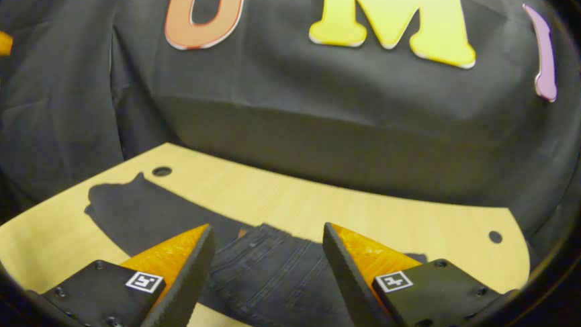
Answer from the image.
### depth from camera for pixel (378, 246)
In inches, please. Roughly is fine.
Around 4 inches.

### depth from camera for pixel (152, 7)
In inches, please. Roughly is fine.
Around 18 inches.

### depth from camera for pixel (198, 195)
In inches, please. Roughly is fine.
Around 20 inches.

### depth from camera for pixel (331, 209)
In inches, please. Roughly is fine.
Around 20 inches.

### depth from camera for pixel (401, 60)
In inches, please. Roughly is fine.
Around 14 inches.

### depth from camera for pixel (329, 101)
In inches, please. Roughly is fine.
Around 18 inches.

